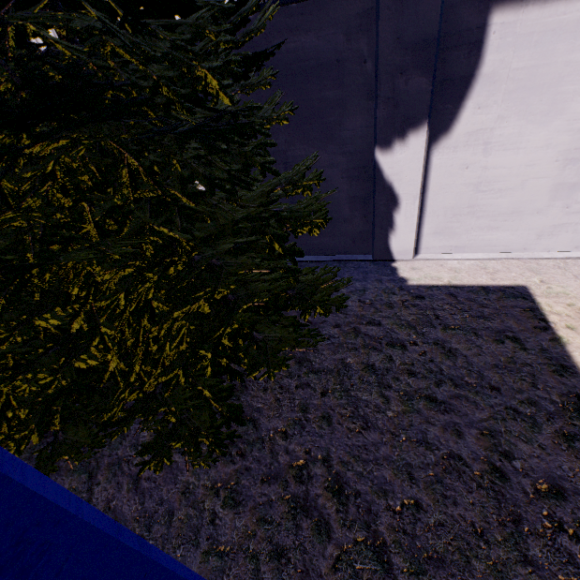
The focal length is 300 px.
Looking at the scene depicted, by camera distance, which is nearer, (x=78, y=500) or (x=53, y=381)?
(x=78, y=500)

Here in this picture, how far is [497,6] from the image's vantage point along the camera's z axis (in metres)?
4.54

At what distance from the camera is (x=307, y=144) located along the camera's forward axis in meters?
6.35

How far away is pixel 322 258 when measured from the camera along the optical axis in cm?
791

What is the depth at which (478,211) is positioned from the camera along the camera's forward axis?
6462mm

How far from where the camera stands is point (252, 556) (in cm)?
337

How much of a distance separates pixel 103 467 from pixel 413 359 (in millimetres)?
5086

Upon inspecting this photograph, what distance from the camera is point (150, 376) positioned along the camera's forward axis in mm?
4228

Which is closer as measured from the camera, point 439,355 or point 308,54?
point 439,355

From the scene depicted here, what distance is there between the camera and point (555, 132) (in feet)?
17.5

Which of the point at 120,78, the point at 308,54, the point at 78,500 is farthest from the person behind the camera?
the point at 308,54

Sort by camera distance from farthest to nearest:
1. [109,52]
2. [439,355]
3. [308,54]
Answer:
[308,54]
[439,355]
[109,52]

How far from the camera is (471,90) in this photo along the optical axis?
523 cm

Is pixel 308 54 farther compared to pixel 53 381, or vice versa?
pixel 308 54

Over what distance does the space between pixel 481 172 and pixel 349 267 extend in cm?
330

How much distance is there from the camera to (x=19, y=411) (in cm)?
438

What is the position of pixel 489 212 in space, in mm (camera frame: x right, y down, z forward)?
(4302, -1677, 6426)

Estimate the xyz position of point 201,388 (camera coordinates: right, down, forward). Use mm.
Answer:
(-1118, 1250, 3827)

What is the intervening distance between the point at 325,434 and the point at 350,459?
473 mm

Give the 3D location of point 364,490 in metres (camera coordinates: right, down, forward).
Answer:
(0.91, 2.47, 3.70)

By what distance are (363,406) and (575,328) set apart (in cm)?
394

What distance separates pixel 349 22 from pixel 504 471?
7019 mm

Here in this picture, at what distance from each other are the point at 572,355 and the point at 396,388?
2812 mm
